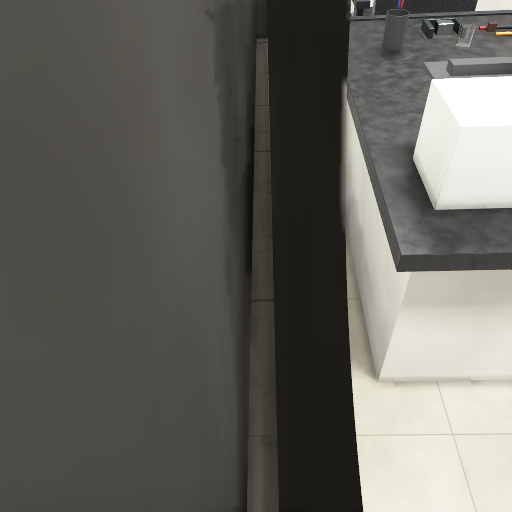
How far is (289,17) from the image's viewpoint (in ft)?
0.21

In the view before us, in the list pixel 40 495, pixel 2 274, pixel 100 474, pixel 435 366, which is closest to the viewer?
pixel 2 274

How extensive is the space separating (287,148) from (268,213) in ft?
7.59

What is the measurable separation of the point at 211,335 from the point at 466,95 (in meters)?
0.87

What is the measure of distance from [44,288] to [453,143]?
40.88 inches

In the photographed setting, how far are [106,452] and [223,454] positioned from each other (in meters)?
0.61

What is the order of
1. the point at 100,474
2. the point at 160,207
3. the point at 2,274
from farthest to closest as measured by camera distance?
the point at 160,207 → the point at 100,474 → the point at 2,274

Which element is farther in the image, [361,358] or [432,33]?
[432,33]

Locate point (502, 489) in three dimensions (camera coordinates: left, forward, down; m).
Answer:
(-0.772, 1.402, 0.731)

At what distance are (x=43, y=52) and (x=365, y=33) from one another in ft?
7.05

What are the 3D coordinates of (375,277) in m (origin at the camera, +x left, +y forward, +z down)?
(-0.446, 1.670, 0.080)

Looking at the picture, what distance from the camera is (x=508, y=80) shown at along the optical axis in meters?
1.14

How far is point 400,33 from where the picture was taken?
179.6 cm

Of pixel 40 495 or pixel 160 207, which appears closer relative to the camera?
pixel 40 495

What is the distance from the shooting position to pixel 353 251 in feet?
6.92

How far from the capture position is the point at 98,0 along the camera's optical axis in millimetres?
258

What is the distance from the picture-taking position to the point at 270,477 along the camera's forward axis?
145.5 centimetres

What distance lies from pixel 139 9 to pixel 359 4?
263.3 cm

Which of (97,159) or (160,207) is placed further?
(160,207)

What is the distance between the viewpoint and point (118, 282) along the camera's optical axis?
281 millimetres

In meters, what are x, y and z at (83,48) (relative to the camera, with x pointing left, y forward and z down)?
(0.091, 0.236, -0.109)

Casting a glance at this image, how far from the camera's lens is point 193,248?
1.811ft

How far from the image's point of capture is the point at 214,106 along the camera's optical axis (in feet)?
2.62
